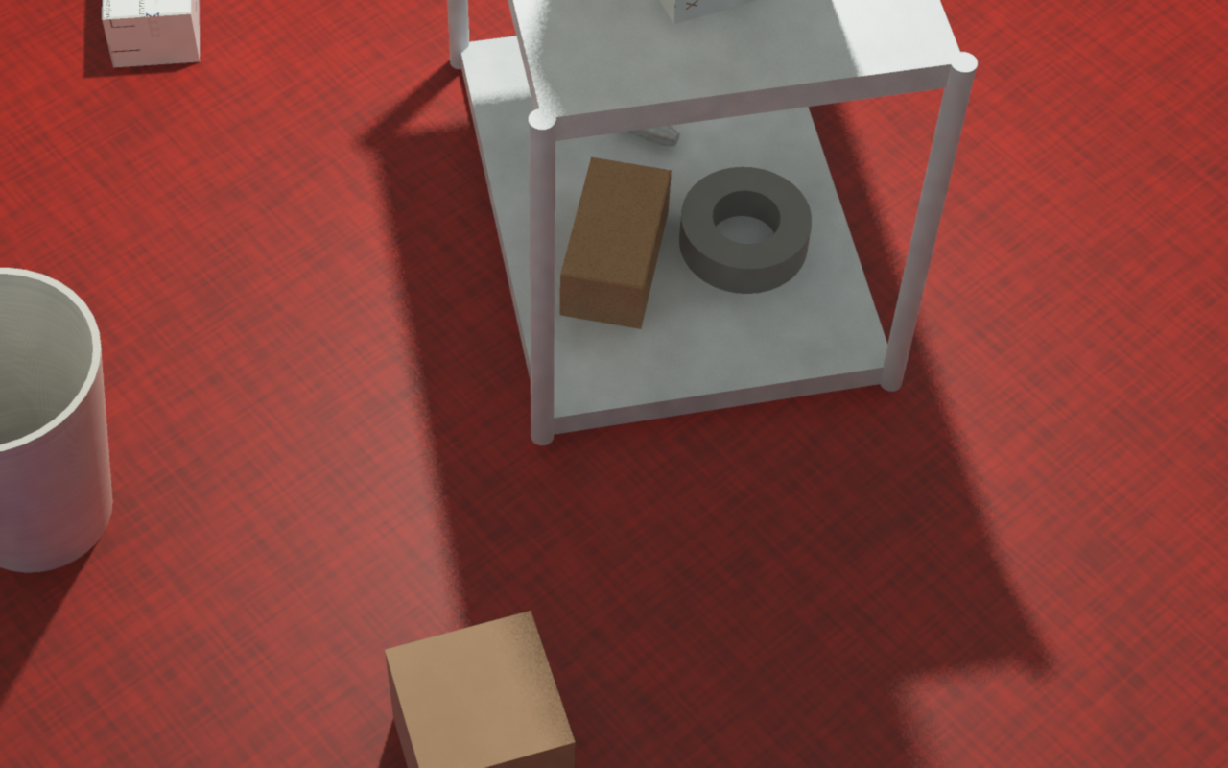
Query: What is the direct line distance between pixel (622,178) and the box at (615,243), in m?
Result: 0.039 m
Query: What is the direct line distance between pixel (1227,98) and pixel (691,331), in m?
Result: 0.323 m
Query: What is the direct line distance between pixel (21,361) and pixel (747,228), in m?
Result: 0.342 m
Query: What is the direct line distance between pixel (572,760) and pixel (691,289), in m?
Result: 0.262 m
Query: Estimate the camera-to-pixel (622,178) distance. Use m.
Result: 1.023 m
